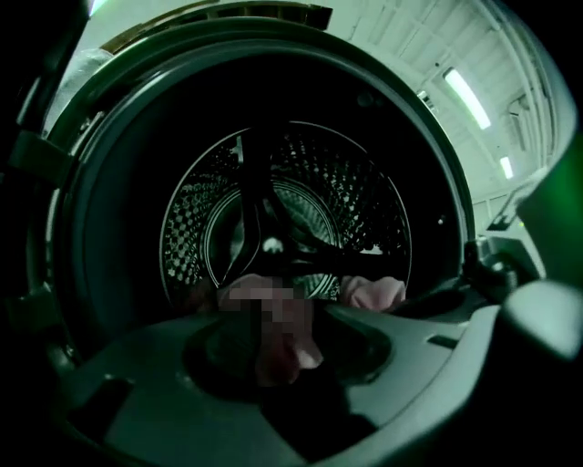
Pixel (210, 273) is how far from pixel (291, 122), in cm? 47.2 cm
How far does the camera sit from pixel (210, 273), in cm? 41.7 cm
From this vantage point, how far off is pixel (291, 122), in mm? 149 mm
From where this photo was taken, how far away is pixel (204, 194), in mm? 337 mm
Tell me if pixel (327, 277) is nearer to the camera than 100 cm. yes
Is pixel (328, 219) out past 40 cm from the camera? yes
